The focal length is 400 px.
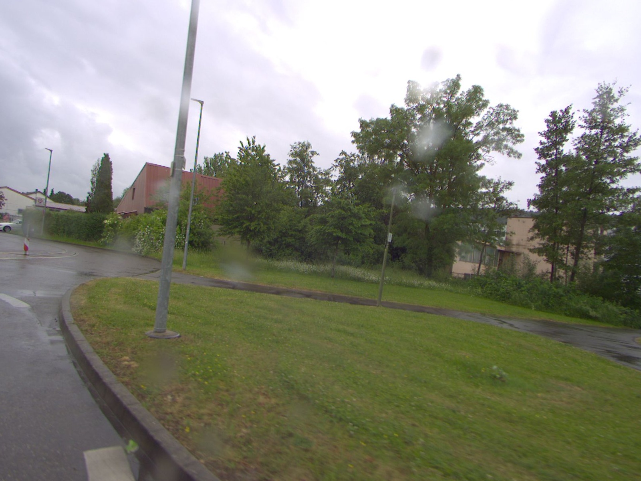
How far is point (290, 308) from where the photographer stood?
34.5 ft

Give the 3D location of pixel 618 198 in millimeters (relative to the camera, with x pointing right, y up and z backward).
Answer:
(16849, 2260, -23127)

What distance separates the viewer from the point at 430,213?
33.4m

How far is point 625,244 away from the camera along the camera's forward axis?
2738 centimetres

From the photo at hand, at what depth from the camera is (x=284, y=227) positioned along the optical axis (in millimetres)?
29421

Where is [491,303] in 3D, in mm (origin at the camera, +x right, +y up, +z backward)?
(9312, -3305, -21861)

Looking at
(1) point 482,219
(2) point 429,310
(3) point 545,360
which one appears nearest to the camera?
(3) point 545,360

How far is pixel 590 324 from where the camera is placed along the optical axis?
1897 cm

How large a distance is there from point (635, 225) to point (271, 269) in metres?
24.2

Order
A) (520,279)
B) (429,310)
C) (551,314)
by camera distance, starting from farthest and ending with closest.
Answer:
(520,279), (551,314), (429,310)

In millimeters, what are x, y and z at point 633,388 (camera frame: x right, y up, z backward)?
(5091, -2313, -6580)

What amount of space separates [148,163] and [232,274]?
77.5 feet

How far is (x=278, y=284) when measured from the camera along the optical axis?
1779 cm

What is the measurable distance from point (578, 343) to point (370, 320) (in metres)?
6.84

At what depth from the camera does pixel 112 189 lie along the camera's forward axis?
34.5m

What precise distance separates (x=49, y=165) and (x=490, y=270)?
4079 cm

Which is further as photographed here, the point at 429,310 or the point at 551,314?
the point at 551,314

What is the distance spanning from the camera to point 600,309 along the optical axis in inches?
818

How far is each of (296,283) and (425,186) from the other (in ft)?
42.4

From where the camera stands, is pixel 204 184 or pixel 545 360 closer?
pixel 545 360

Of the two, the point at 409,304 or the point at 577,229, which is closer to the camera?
the point at 409,304

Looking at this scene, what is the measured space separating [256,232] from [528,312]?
15.1m

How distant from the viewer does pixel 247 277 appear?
61.3 ft
